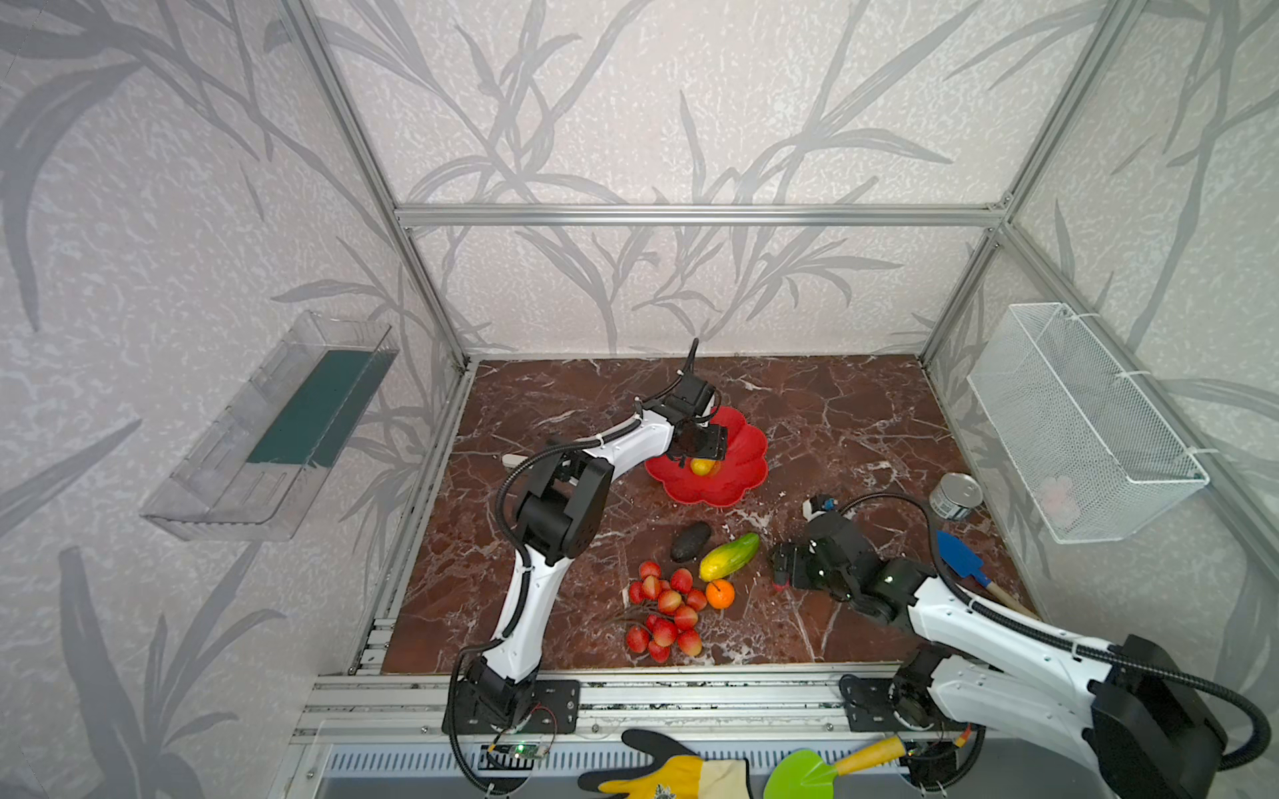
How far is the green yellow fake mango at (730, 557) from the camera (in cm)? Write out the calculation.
Edge pixels: (699, 576), (760, 538)
True span ~ 13.0 cm
Span in the image = sqrt((760 - 699)**2 + (576 - 538)**2) = 72 px
Focal length ~ 490 px
Distance from the camera = focal length * true span / span in the image = 490 * 13.0 / 72 = 88.5 cm
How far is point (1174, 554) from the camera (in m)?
0.671
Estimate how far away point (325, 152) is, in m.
0.799
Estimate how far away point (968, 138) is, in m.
0.880
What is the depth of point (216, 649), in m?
0.617
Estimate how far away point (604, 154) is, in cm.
89.5
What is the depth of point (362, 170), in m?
0.870
